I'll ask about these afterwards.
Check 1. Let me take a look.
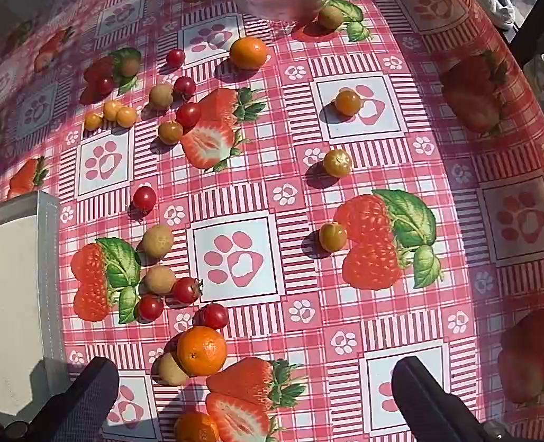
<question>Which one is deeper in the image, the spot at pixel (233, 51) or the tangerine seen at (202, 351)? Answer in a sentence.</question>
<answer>My answer is the spot at pixel (233, 51).</answer>
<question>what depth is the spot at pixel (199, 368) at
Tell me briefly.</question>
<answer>0.219 m or so.</answer>
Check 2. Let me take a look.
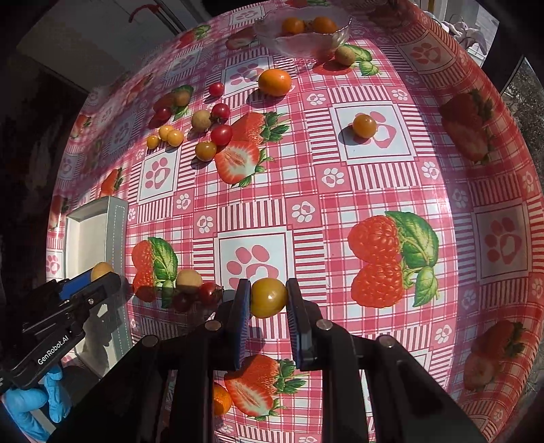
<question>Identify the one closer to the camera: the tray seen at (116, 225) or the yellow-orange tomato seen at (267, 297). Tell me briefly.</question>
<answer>Looks like the yellow-orange tomato.</answer>
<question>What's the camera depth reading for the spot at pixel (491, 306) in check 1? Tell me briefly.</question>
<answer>0.224 m or so.</answer>
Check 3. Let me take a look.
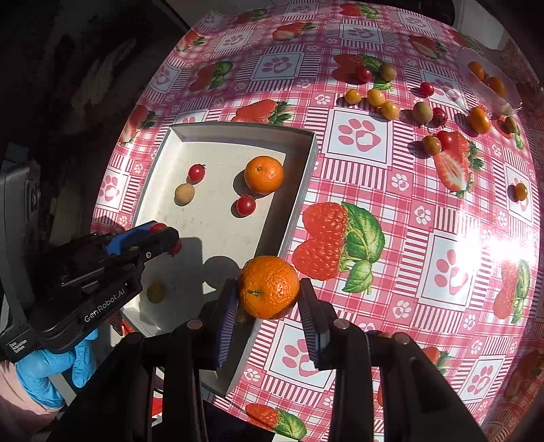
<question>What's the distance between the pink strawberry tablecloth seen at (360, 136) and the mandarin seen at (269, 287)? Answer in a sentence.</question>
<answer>They're about 0.192 m apart.</answer>
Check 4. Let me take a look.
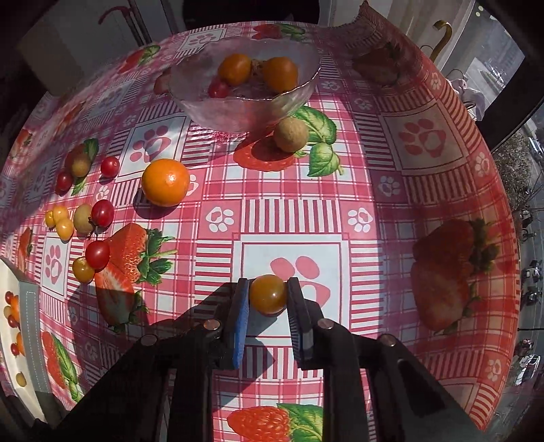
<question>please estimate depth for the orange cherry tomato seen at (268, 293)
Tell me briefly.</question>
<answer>Looks like 0.111 m.</answer>
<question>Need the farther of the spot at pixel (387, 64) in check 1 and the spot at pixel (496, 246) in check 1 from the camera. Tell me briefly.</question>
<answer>Farther: the spot at pixel (387, 64) in check 1</answer>
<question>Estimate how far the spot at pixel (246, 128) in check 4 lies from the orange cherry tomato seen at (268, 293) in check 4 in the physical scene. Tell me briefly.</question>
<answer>Around 0.119 m.</answer>
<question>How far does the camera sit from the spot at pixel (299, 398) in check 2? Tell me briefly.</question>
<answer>0.154 m or so.</answer>
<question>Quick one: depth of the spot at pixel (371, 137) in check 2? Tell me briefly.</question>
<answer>Estimated at 0.167 m.</answer>
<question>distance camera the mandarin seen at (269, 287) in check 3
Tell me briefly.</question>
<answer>Somewhere near 0.106 m.</answer>
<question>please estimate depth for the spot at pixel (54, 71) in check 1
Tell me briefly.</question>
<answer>Depth: 0.358 m.</answer>
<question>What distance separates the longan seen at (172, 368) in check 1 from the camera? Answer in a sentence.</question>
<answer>That's 0.229 m.</answer>
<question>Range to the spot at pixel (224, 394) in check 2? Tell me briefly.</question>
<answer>Roughly 0.162 m.</answer>
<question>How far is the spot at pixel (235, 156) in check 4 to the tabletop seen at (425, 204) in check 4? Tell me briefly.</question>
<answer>About 0.158 m apart.</answer>
